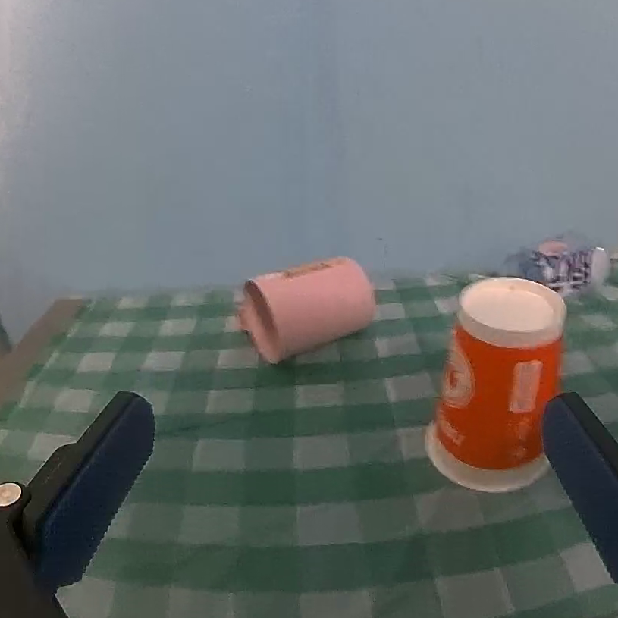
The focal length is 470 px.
If I exchange the positions of the pink cup seen at (312,305) and the orange paper cup seen at (497,384), which way does the orange paper cup seen at (497,384) travel in this photo, right or left?
Left.
Would the orange paper cup seen at (497,384) have to move rightward in the image to sit directly above or below the pink cup seen at (312,305)?
No.
